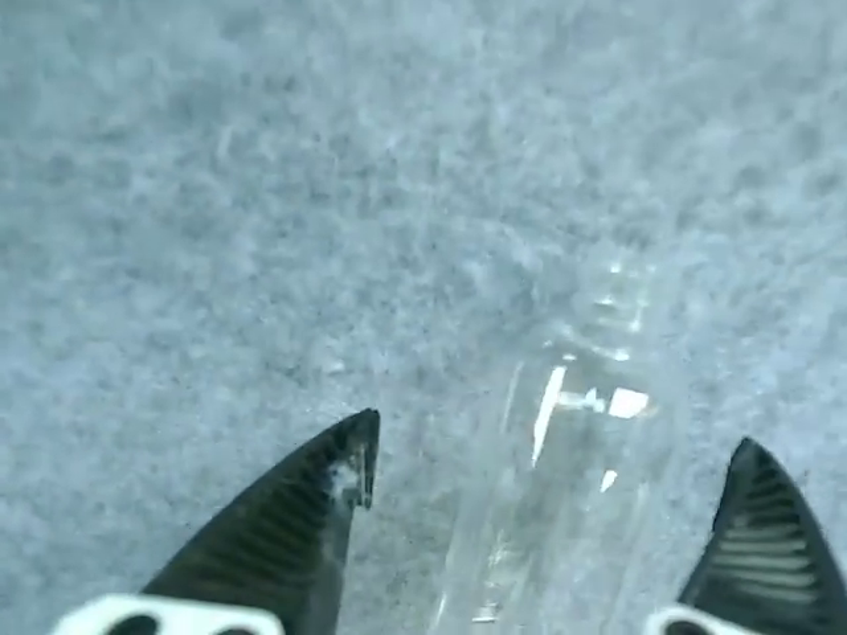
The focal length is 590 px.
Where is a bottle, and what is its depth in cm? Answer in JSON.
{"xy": [575, 462], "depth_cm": 15.3}
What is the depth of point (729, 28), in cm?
12.1
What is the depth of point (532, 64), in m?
0.122
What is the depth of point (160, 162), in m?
0.127
